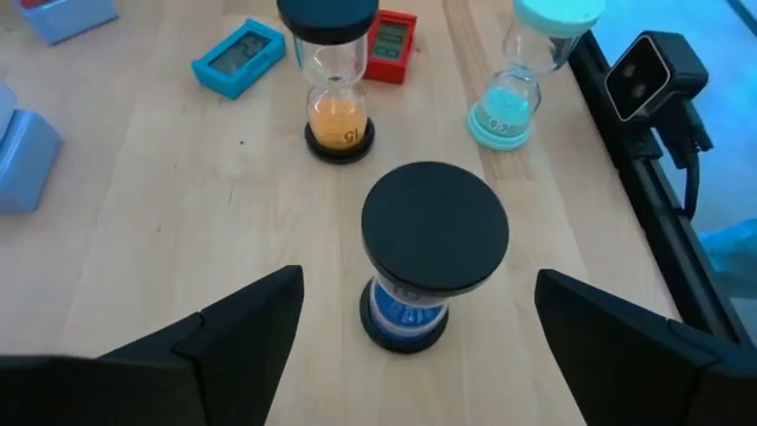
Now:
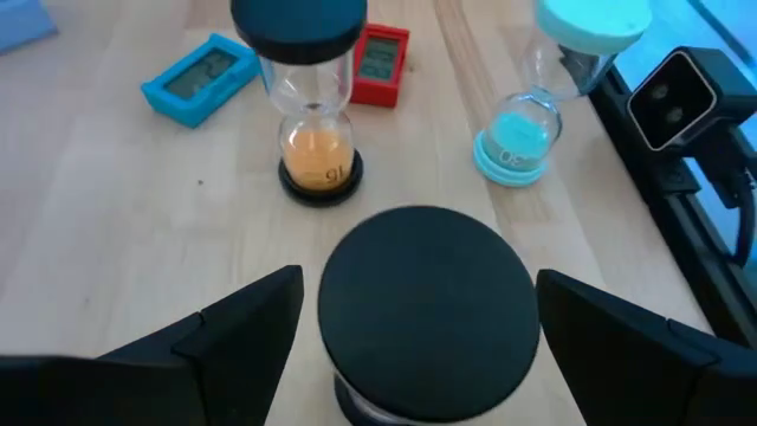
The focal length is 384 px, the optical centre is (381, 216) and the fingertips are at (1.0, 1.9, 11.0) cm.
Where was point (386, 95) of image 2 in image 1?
[395, 72]
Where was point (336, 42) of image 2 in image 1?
[355, 26]
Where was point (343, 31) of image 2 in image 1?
[361, 16]
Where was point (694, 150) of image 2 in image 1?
[655, 121]
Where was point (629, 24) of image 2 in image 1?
[584, 14]
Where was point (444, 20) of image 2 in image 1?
[448, 6]
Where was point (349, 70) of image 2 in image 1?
[364, 50]
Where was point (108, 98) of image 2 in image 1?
[162, 74]
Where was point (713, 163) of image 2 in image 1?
[669, 131]
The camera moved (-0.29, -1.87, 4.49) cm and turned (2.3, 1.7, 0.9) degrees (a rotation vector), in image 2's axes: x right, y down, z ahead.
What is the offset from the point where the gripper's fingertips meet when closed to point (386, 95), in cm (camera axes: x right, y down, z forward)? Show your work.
Match in image 1: (395, 72)
Lens distortion: small
With the camera's turn undone = (395, 72) rotated by (-2.3, -1.7, -0.9) degrees = (381, 89)
Parallax in y = 89 − 95 = -6 px, too small to triangulate
Depth by eye ≈ 23.9 cm
Right of the camera = (x − centre x) × depth ÷ focal length = (386 − 381) × 23.9 ÷ 384 = 0.3 cm
Down from the camera = (y − centre y) × depth ÷ focal length = (95 − 216) × 23.9 ÷ 384 = -7.5 cm
From the fingertips = (right, down, depth) − fingertips = (0.3, -7.5, 23.9) − (1.0, 1.9, 11.0) = (-0.7, -9.4, 12.9) cm
Would the fingertips close on that exact spot? no
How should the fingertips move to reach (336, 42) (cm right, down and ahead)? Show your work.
Match in image 1: (355, 26)
Lens distortion: small
With the camera's turn undone = (355, 26) rotated by (-2.3, -1.7, -0.9) degrees = (341, 45)
Parallax in x = 341 − 336 = 5 px, too small to triangulate
Depth by eye ≈ 12.3 cm
Right of the camera = (x − centre x) × depth ÷ focal length = (336 − 381) × 12.3 ÷ 384 = -1.4 cm
Down from the camera = (y − centre y) × depth ÷ focal length = (42 − 216) × 12.3 ÷ 384 = -5.6 cm
From the fingertips = (right, down, depth) − fingertips = (-1.4, -5.6, 12.3) − (1.0, 1.9, 11.0) = (-2.4, -7.5, 1.3) cm
Would the fingertips close on that exact spot? no
